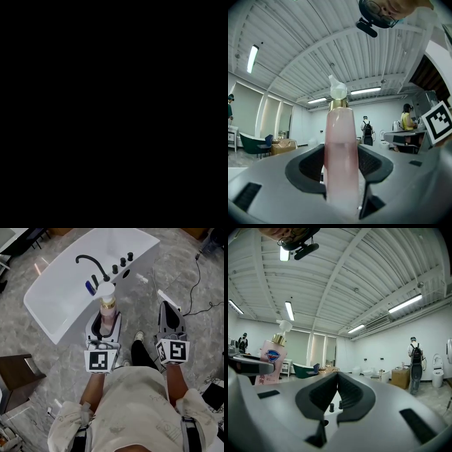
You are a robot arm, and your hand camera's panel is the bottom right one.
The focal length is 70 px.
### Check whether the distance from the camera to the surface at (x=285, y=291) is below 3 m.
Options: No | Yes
Yes

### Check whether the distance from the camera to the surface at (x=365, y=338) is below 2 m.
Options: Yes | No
No

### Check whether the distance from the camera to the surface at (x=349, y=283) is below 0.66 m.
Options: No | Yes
No

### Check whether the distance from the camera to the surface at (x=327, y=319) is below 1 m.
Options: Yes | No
No

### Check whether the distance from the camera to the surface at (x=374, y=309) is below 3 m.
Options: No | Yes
Yes

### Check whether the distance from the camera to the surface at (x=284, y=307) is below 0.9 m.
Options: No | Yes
No

